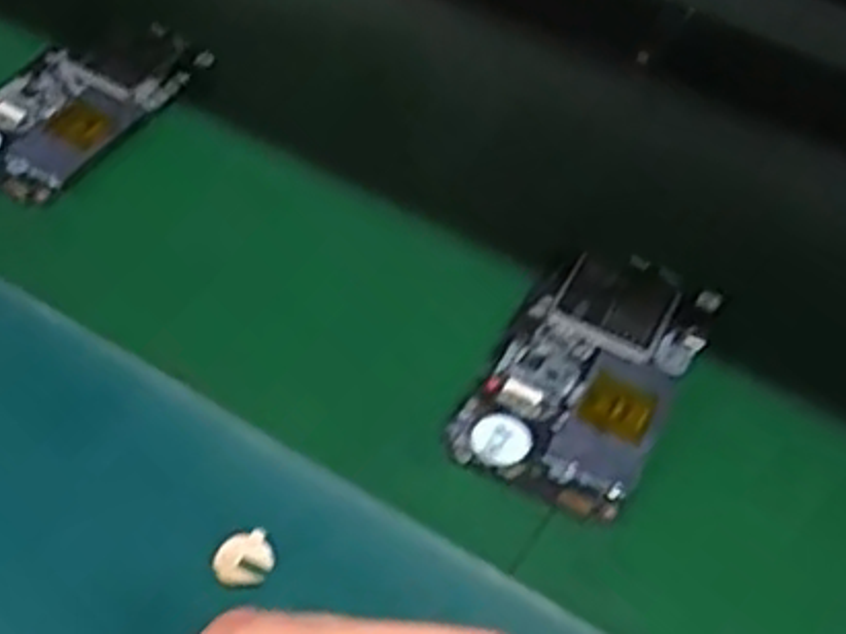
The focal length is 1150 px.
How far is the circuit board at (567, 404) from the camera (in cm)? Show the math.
Edges: (638, 257), (525, 489)
Physical size: about 9.6 cm
Size in pixels = sqrt((638 - 525)^2 + (489 - 257)^2) = 258 px
Distance from the camera = focal length * physical size / size in pixels = 1150 * 9.6 / 258 = 42.8 cm
